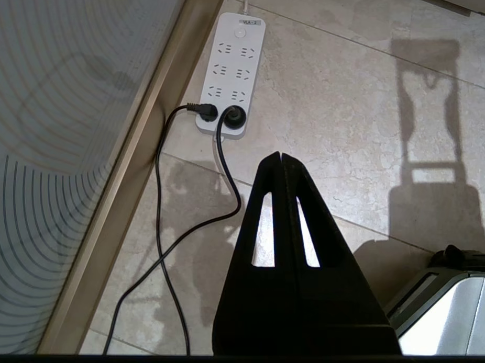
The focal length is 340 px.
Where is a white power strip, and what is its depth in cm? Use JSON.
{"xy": [241, 29], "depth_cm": 61.3}
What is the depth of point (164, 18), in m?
0.474
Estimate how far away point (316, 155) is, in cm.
62.1
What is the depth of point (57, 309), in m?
0.457
